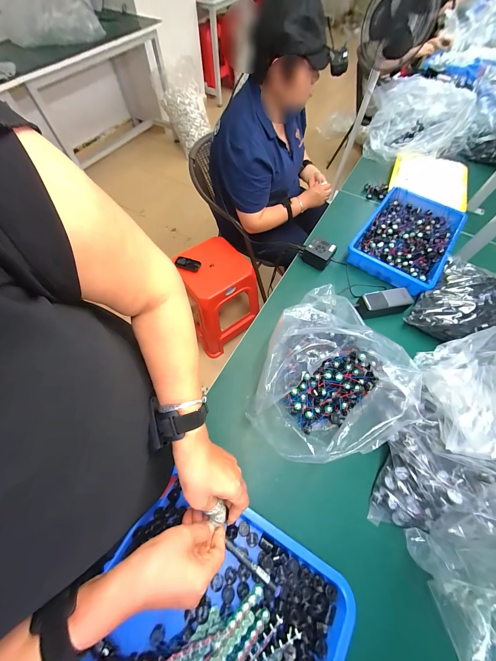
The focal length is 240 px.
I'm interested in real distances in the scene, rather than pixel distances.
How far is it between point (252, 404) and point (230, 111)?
949 millimetres

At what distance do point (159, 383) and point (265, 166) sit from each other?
0.873 meters

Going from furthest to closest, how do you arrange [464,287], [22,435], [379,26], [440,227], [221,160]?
[379,26] > [221,160] > [440,227] > [464,287] > [22,435]

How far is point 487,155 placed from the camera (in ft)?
3.372

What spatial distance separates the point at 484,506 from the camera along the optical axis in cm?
36.4

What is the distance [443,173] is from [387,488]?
1129mm

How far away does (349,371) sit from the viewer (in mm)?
472

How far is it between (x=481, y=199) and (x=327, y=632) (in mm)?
1250

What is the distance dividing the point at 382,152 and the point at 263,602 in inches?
57.08

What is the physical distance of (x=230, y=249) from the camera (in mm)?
1149

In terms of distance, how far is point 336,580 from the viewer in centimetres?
39.5

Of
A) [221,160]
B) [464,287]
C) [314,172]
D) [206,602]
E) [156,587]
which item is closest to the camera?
[156,587]

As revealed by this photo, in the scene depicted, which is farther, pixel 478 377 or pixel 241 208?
pixel 241 208

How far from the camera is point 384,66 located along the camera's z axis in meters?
1.399

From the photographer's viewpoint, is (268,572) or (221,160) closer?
(268,572)

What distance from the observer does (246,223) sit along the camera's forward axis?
3.210 feet

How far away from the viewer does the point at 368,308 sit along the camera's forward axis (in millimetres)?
628

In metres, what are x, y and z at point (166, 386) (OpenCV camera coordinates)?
(-0.100, 0.069, 0.298)

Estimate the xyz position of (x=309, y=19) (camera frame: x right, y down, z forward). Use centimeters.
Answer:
(16.2, -81.7, 63.5)

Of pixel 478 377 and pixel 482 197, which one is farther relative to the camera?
pixel 482 197

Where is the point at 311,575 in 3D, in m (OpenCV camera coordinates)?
(0.108, 0.416, 0.410)

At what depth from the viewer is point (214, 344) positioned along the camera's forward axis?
4.293ft

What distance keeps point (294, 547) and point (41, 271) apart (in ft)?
1.761
